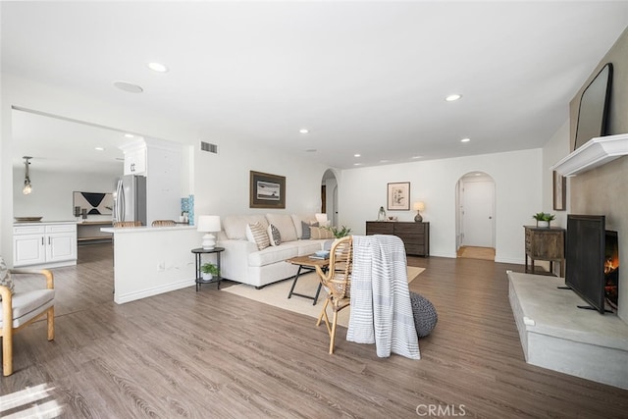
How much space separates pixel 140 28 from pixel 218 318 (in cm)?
261

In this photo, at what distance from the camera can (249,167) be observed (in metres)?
5.11

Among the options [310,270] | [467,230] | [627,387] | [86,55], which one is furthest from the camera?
[467,230]

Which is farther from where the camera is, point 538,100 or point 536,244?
point 536,244

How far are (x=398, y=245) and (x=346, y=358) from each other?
3.17 ft

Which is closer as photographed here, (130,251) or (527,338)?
(527,338)

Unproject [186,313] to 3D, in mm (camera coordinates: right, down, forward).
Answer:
(-1426, 1167, 2951)

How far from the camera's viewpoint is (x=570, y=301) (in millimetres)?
2287

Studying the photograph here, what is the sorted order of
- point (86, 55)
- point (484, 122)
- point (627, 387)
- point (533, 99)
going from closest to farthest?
point (627, 387) → point (86, 55) → point (533, 99) → point (484, 122)

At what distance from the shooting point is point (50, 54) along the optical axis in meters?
2.16

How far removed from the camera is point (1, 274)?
2074 millimetres

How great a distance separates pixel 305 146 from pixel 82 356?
4.40 metres

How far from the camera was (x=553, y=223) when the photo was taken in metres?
4.64

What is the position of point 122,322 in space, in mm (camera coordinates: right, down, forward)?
(-1973, 1160, 2705)

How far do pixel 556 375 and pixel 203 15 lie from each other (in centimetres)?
339

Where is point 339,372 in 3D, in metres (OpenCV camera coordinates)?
(0.18, 1.15, 1.86)

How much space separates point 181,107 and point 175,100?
22 cm

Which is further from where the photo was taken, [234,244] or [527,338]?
[234,244]

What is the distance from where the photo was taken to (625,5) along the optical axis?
1625mm

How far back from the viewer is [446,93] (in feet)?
9.39

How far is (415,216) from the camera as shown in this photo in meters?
6.93

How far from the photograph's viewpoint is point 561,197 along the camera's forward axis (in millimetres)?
3994

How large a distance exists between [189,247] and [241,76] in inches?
107
